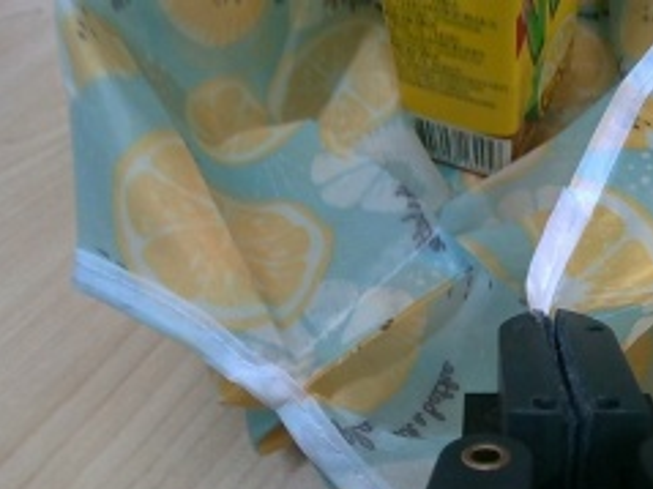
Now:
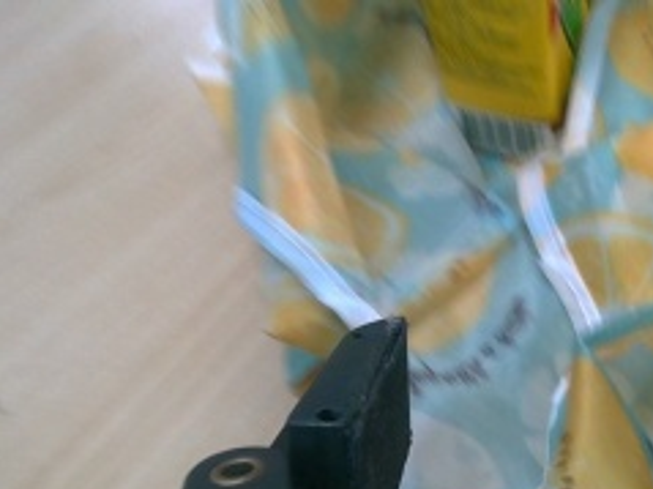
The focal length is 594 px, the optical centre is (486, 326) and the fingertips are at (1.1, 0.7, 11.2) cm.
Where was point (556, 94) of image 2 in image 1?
[518, 113]
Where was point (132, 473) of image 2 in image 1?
out of view
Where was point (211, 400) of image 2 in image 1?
[144, 429]
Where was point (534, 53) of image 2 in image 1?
[499, 68]
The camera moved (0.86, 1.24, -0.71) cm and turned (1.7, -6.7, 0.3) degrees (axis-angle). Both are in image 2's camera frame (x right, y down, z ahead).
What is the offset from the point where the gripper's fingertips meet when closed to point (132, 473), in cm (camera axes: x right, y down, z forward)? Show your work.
In image 1: out of view, so can't triangulate
Depth by eye ≈ 18.5 cm
Right of the camera = (x − centre x) × depth ÷ focal length = (132 − 486) × 18.5 ÷ 594 = -11.0 cm
Down from the camera = (y − centre y) × depth ÷ focal length = (473 − 326) × 18.5 ÷ 594 = 4.6 cm
Offset = (right, down, depth) − fingertips = (-11.0, 4.6, 18.5) − (1.1, 0.7, 11.2) = (-12.1, 3.9, 7.3) cm
Would closing now pinch that exact spot? no
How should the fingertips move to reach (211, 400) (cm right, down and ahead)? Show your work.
In image 1: (144, 429)
Lens distortion: small
Without the rotation = (144, 429) rotated by (-1.7, 6.7, -0.3) degrees = (230, 442)
Parallax in y = 442 − 400 = 42 px
Pixels from centre = 442 − 326 = 116 px
Depth = (focal length × move down − pixels from centre × move ahead) ÷ parallax = (594 × 1.24 − 116 × (-0.71)) ÷ 42 = (736.56 − (-82.36)) ÷ 42 = 818.92 ÷ 42 = 19.5 cm
Right of the camera = (x − centre x) × depth ÷ focal length = (211 − 486) × 19.5 ÷ 594 = -9.0 cm
Down from the camera = (y − centre y) × depth ÷ focal length = (400 − 326) × 19.5 ÷ 594 = 2.4 cm
Offset = (right, down, depth) − fingertips = (-9.0, 2.4, 19.5) − (1.1, 0.7, 11.2) = (-10.1, 1.7, 8.3) cm
Would closing now pinch that exact spot? no
